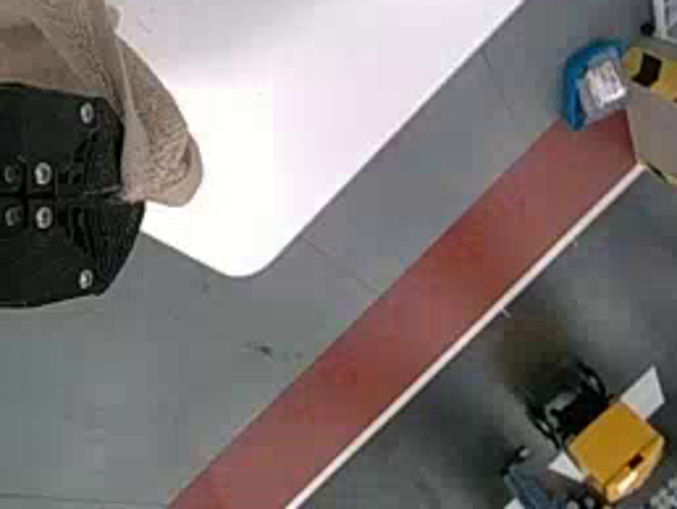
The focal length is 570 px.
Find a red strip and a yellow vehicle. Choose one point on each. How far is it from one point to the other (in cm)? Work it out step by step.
Red strip: pixel (573, 163), depth ~ 253.5 cm
Yellow vehicle: pixel (594, 426), depth ~ 404.3 cm
Difference across the image ~ 196.8 cm
Depth difference = 404.3 - 253.5 = 150.8 cm
Straight-line distance = sqrt(difference across the image**2 + depth difference**2) = sqrt(196.8**2 + 150.8**2) = 247.9 cm
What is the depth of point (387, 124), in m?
0.58
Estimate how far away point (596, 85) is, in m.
2.07
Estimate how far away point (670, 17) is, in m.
2.13
